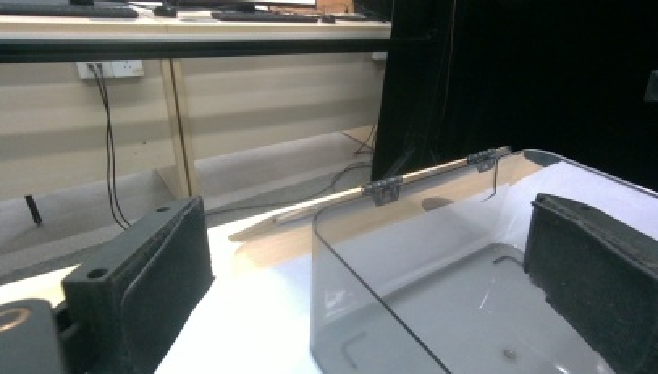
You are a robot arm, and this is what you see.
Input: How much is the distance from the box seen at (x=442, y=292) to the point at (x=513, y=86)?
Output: 122.0 cm.
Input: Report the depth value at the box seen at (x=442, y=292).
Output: 27.7 cm.
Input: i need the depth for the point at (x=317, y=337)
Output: 20.6 cm.
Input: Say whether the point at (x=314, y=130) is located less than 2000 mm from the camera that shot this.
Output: Yes.
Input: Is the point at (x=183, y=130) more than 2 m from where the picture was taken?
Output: No.
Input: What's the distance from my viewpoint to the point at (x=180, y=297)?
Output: 7.8 cm.
